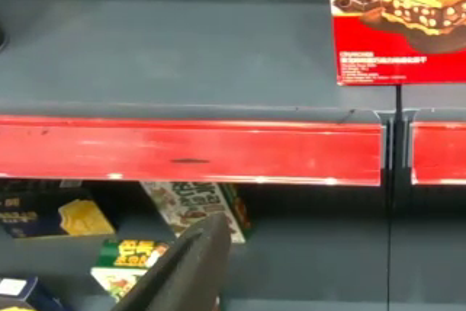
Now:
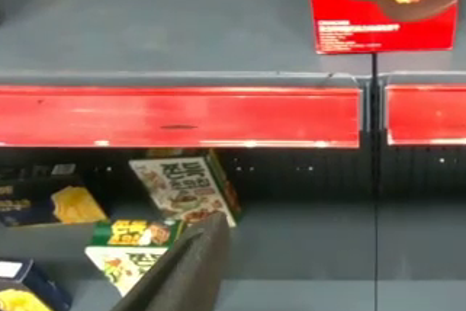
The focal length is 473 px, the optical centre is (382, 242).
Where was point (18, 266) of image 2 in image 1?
[22, 284]
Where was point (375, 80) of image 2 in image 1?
[399, 115]
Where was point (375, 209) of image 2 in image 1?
[388, 229]
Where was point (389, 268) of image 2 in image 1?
[402, 290]
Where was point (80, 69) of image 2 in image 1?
[87, 99]
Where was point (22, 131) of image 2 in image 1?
[25, 162]
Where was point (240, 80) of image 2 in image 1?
[255, 114]
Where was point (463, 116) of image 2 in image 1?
out of view
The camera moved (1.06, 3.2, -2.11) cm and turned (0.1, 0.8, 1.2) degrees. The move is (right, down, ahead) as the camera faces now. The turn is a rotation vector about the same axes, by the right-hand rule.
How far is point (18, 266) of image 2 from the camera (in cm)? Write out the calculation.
Match in image 1: (22, 284)
Lens distortion: too large to triangulate
Depth by eye: about 59.5 cm
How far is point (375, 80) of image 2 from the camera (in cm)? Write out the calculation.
Match in image 1: (399, 115)
Lens distortion: small
Corrected for the turn = (399, 115) rotated by (-0.1, -0.8, -1.2) degrees = (390, 116)
Disparity in y = 116 - 80 = 36 px
Pixels from centre = 116 - 242 = -126 px
Depth = (focal length * move down - pixels from centre * move ahead) / disparity = (473 * 3.2 - (-126) * (-2.11)) / 36 = (1513.6 - 265.86) / 36 = 1247.74 / 36 = 34.7 cm
